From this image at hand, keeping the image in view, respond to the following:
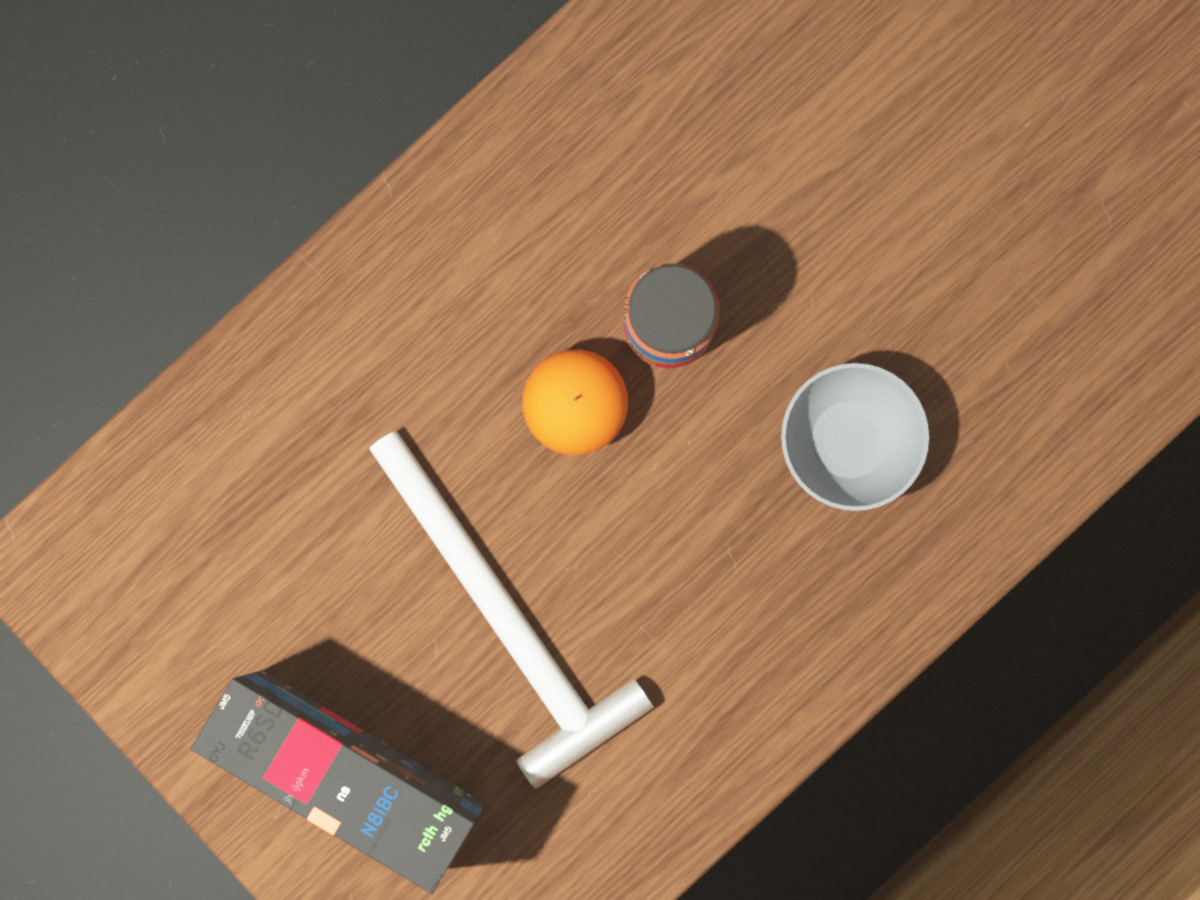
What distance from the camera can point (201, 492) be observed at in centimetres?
216.2

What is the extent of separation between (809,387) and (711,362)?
85 millimetres

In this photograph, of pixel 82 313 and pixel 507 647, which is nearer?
pixel 507 647

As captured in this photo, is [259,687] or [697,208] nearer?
[259,687]

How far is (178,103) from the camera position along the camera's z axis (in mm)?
3018

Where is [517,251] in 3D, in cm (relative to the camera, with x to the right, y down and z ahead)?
(-6.4, -15.4, 216.9)

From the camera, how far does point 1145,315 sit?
2165 mm

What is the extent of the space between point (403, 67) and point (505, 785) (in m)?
1.106

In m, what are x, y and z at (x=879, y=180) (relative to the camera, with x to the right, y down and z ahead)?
(0.217, -0.210, 2.171)

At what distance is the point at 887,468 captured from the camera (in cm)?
215.0

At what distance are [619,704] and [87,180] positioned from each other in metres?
1.160

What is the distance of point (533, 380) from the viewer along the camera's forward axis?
2.108m

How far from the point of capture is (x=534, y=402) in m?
2.101

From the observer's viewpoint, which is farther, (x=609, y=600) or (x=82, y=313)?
(x=82, y=313)

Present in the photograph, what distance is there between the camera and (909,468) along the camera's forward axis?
2131 millimetres

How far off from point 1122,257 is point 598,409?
43.1 centimetres

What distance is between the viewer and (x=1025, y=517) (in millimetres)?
2159

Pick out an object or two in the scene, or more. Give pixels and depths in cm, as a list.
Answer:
- hammer (512, 628): 213.1 cm
- jar (671, 315): 203.9 cm
